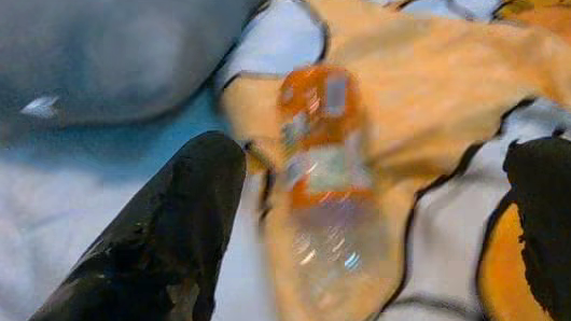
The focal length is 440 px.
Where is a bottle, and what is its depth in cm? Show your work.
Pixel: (340, 235)
Opposite edges: (291, 206), (373, 190)
Size in pixels = √((373 - 291)² + (206 - 190)²) = 84 px
Real size ≈ 5.5 cm
Distance = focal length × real size / size in pixels = 440 × 5.5 / 84 = 28.8 cm
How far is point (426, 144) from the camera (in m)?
0.287
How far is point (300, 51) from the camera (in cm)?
40.1
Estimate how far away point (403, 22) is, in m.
0.440
